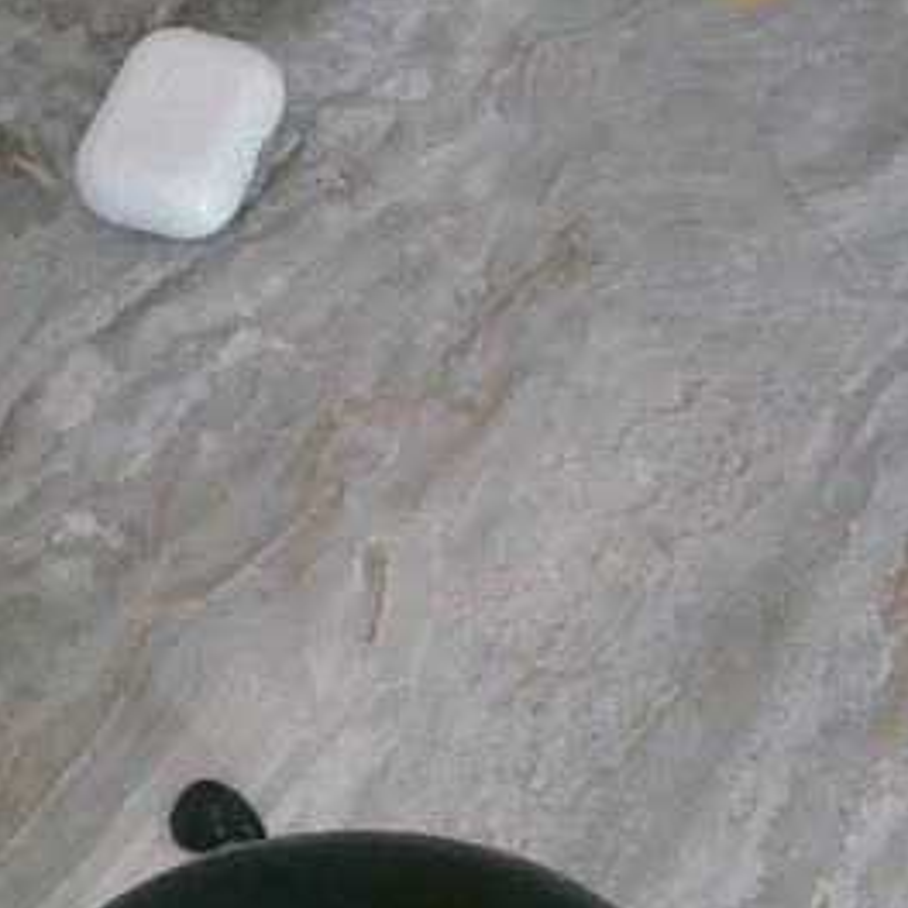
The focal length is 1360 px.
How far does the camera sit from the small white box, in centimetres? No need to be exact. 34
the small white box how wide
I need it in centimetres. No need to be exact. 4
